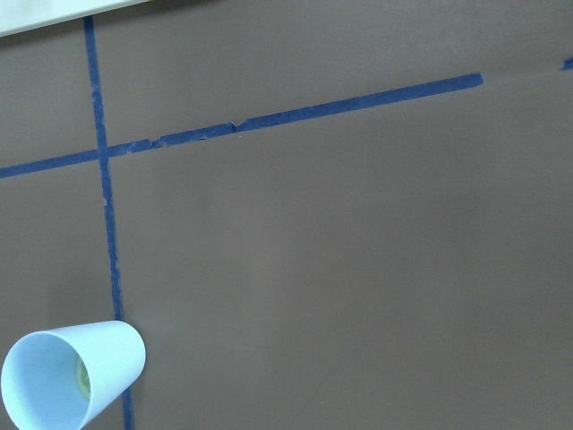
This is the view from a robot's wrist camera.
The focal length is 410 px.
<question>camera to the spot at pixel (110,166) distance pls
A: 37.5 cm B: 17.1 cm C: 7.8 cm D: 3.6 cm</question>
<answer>A</answer>
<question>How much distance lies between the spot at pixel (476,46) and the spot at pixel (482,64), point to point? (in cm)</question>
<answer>1.4 cm.</answer>
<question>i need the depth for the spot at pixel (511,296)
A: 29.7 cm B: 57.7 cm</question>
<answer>A</answer>
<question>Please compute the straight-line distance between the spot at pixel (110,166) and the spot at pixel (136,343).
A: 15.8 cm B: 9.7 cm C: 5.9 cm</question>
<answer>A</answer>
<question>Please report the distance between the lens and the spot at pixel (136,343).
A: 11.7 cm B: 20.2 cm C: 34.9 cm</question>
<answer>C</answer>
